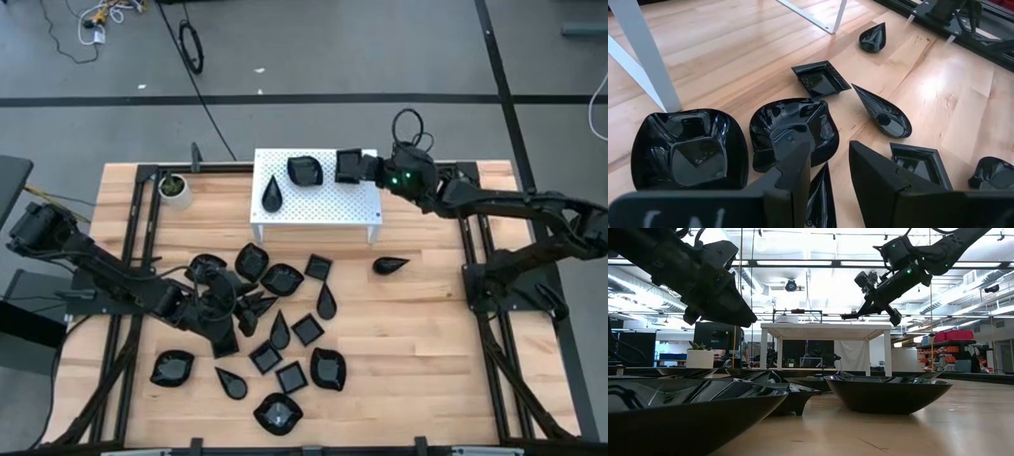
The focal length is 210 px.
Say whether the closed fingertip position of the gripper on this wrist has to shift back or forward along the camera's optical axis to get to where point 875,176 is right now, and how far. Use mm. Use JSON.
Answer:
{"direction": "back", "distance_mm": 38}

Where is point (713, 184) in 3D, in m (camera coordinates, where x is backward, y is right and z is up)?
(-0.176, -0.085, -0.059)

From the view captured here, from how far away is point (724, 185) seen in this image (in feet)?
0.566

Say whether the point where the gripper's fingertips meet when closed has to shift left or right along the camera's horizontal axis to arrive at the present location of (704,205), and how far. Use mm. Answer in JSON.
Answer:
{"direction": "left", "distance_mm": 28}

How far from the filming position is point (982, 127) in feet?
1.043

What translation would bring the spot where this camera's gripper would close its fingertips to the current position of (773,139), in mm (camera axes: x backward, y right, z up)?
(-98, -49, -5)

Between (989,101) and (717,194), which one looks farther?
(989,101)

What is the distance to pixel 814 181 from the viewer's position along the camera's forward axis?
0.186 meters

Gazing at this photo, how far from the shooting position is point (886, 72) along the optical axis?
357 millimetres

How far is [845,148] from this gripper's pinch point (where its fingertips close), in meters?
0.134

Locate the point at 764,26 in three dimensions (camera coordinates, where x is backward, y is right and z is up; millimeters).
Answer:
(-368, -87, 161)

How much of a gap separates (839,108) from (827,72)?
0.195 ft

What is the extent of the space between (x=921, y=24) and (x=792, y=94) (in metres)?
0.444

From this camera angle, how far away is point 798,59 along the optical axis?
329 millimetres

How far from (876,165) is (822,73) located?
242 mm

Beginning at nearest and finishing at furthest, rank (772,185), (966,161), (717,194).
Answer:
(717,194), (772,185), (966,161)

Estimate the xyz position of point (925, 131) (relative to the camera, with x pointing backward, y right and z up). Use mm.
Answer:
(-285, 158, -22)

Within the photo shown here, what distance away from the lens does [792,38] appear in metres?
0.362

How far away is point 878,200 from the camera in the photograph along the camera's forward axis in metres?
0.070

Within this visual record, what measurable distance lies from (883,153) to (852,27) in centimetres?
29.9

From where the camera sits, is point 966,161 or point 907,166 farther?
point 966,161

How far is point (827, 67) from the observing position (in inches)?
12.03

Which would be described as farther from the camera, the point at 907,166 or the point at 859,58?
the point at 859,58

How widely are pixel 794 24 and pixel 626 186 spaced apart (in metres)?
0.347

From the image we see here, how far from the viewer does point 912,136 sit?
0.900ft

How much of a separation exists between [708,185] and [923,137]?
26.2cm

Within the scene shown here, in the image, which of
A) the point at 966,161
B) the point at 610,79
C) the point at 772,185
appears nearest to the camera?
the point at 772,185
